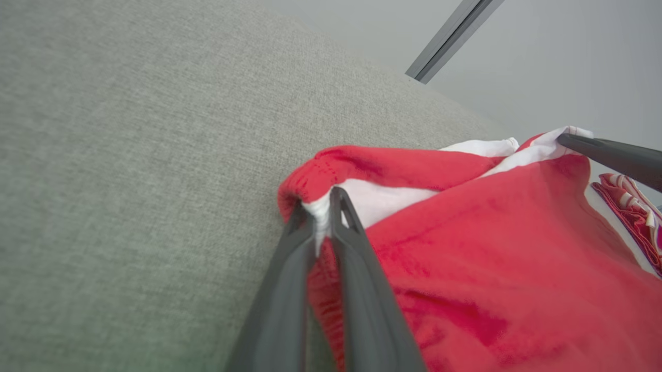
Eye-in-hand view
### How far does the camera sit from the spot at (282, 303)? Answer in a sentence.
Seen from the camera, the spot at (282, 303) lies at a depth of 5.9 centimetres.

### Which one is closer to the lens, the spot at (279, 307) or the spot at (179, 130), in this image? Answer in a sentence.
Checking the spot at (279, 307) against the spot at (179, 130), the one with less depth is the spot at (279, 307).

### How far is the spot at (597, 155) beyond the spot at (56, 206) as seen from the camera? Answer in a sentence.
The spot at (597, 155) is more remote from the camera than the spot at (56, 206) by 10.1 centimetres.

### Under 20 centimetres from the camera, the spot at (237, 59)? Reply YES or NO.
YES

